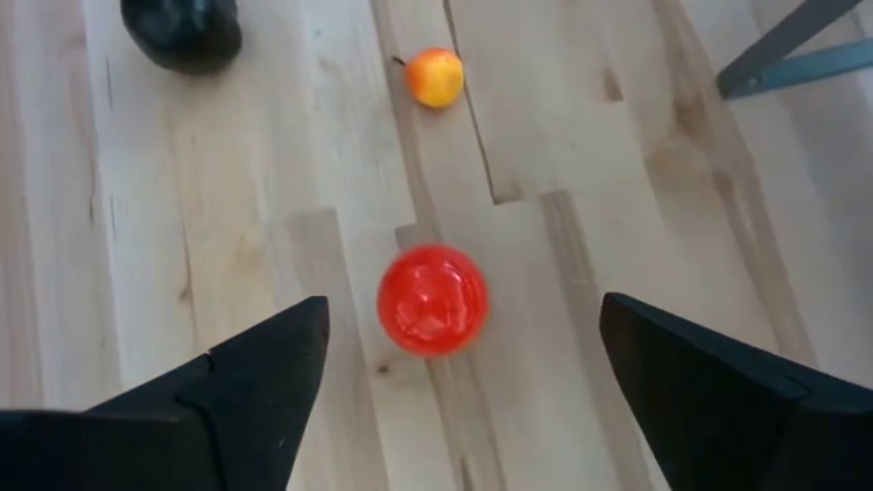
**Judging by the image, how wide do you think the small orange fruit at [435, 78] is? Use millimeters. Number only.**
32

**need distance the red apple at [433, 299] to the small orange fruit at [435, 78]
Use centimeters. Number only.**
11.7

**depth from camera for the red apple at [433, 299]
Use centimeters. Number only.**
20.6

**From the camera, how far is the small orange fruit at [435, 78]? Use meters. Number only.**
0.236

